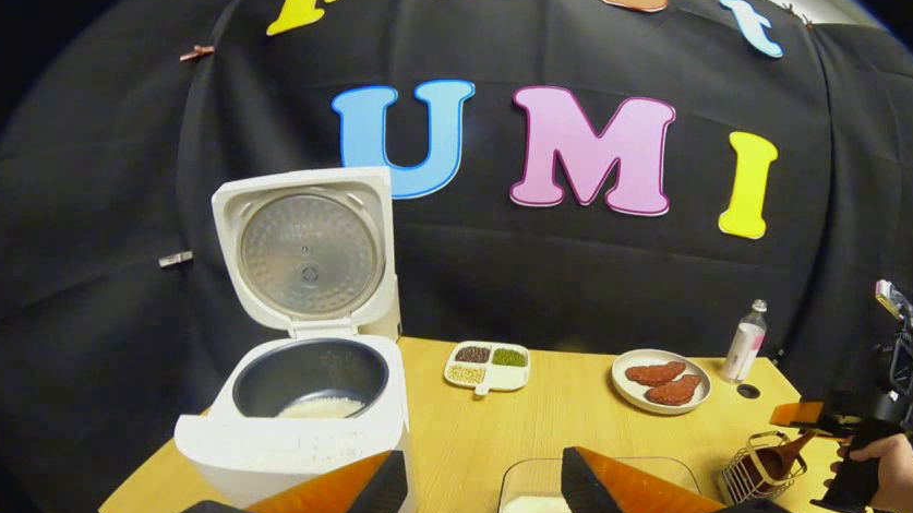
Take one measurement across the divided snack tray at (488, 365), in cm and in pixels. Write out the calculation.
True span ≈ 15.9 cm
Edge pixels: (445, 365), (529, 372)
Span in pixels = √((529 - 445)² + (372 - 365)²) = 84 px
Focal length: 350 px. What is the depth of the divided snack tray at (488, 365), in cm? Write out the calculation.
Distance = focal length × true span / span in pixels = 350 × 15.9 / 84 = 66.2 cm
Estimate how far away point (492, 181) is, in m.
0.692
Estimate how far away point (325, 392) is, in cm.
46.2
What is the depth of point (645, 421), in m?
0.497
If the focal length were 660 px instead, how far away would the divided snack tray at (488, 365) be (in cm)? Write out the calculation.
Distance = focal length × true span / span in pixels = 660 × 15.9 / 84 = 124.9 cm
